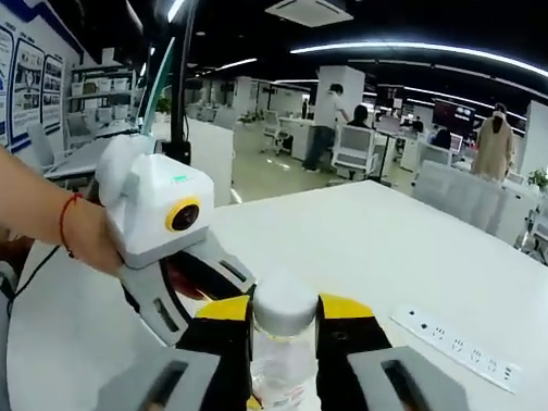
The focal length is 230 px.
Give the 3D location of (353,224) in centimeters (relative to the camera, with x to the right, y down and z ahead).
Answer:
(20.3, 5.0, 56.0)

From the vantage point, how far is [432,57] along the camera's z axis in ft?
10.316

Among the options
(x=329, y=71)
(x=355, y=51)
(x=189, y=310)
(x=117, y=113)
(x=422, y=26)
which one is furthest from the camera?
(x=329, y=71)

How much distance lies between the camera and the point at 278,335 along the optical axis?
0.344 feet

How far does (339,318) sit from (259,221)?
1.475 feet

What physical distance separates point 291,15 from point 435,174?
10.611 ft

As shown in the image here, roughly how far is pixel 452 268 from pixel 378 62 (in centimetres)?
581.6

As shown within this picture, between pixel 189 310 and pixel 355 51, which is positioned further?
pixel 355 51

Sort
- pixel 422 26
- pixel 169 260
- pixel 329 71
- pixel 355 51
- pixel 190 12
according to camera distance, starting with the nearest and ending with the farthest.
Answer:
1. pixel 169 260
2. pixel 190 12
3. pixel 422 26
4. pixel 355 51
5. pixel 329 71

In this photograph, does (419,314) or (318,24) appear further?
(318,24)

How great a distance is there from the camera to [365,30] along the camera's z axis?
114.18 inches

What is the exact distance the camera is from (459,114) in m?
2.098

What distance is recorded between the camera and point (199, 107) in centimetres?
468.9

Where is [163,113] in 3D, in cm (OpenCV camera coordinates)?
(-142.2, -115.2, 252.0)

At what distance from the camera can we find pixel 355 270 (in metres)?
0.392

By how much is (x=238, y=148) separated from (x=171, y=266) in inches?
190.81

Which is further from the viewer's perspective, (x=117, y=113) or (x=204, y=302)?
(x=117, y=113)

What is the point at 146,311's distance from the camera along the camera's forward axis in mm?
117

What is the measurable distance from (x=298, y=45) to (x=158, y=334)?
540.0 cm

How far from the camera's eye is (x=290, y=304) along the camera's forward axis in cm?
10.0

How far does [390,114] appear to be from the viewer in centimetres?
299.9

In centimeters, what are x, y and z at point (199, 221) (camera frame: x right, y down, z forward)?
(-5.2, 1.1, 15.4)

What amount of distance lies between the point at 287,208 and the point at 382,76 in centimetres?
580.6
